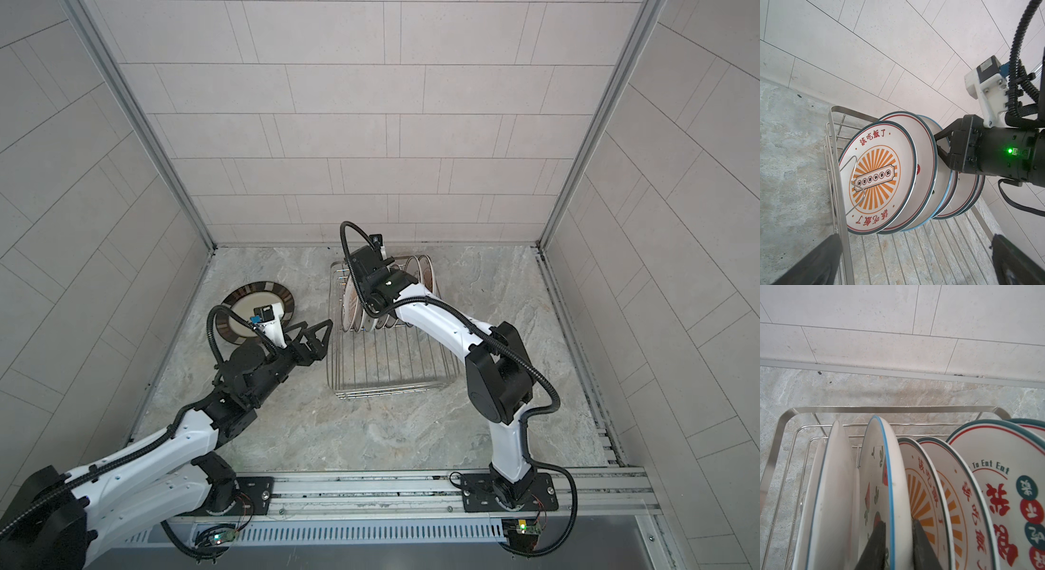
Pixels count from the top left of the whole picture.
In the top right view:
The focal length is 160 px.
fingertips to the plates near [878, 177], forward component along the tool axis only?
16.3 cm

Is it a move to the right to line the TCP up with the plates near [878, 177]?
No

